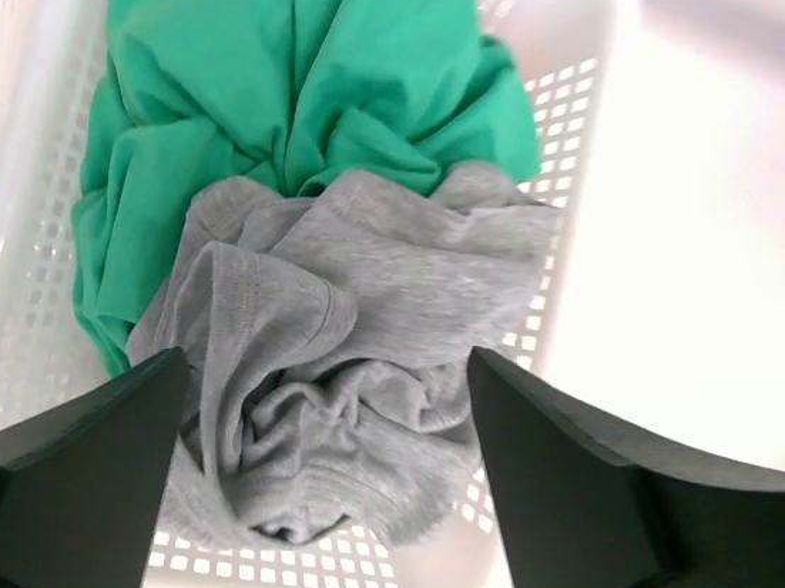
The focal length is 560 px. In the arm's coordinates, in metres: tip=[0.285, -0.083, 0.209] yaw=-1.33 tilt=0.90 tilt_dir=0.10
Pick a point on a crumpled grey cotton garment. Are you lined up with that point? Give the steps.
Crumpled grey cotton garment: pixel (358, 301)
Spot straight below the gripper: (309, 347)
Gap right in the image ≈ 0.019 m
Gap up in the image ≈ 0.015 m
Image right, in the arm's axes = (cos(yaw), sin(yaw)) = (cos(-1.33), sin(-1.33)) = (0.238, -0.971)
Image up, in the arm's axes = (-sin(yaw), cos(yaw)) = (0.971, 0.238)
Move = gap right * image right + gap up * image up = 0.019 * (0.238, -0.971) + 0.015 * (0.971, 0.238) = (0.019, -0.015) m
New position = tip + move = (0.285, -0.083) + (0.019, -0.015) = (0.304, -0.098) m
Length of the move = sqrt(0.019^2 + (-0.015)^2) = 0.024 m
Lined up (within 0.02 m)? 0.024 >= 0.02, so no
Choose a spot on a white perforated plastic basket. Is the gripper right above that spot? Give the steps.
White perforated plastic basket: pixel (574, 116)
Spot straight below the gripper: (309, 347)
Gap right in the image ≈ 0.147 m
Gap up in the image ≈ 0.108 m
Image right, in the arm's axes = (cos(yaw), sin(yaw)) = (cos(-1.33), sin(-1.33)) = (0.238, -0.971)
Image up, in the arm's axes = (-sin(yaw), cos(yaw)) = (0.971, 0.238)
Move = gap right * image right + gap up * image up = 0.147 * (0.238, -0.971) + 0.108 * (0.971, 0.238) = (0.140, -0.117) m
New position = tip + move = (0.285, -0.083) + (0.140, -0.117) = (0.425, -0.200) m
Length of the move = sqrt(0.140^2 + (-0.117)^2) = 0.182 m
Lined up (within 0.02 m)? 0.182 >= 0.02, so no
